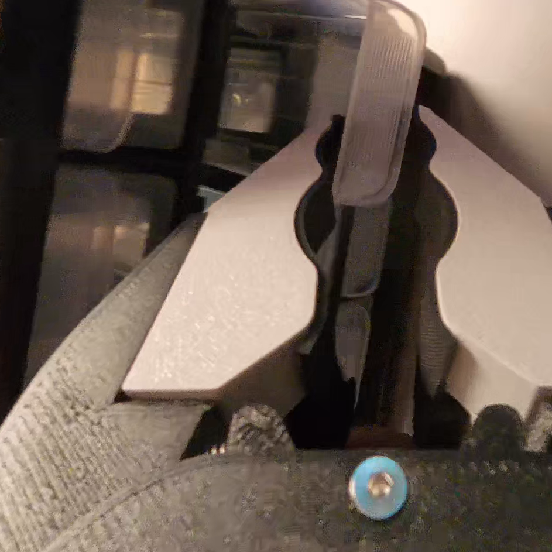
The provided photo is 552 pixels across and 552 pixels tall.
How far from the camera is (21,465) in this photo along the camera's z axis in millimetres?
70

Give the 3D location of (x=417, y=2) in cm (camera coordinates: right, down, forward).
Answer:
(8.2, -16.2, 24.1)

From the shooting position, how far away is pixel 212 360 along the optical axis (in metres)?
0.07

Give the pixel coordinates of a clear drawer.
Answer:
[379, 94]

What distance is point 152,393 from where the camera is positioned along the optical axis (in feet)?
0.24

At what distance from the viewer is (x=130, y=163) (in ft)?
0.43

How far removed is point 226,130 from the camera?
6.26 inches

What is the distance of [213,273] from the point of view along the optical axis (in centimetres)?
8.8

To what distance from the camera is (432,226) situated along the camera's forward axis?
0.11m

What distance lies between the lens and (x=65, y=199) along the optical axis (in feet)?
0.38

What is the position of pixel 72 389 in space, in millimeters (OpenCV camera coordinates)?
(-26, 13, 76)
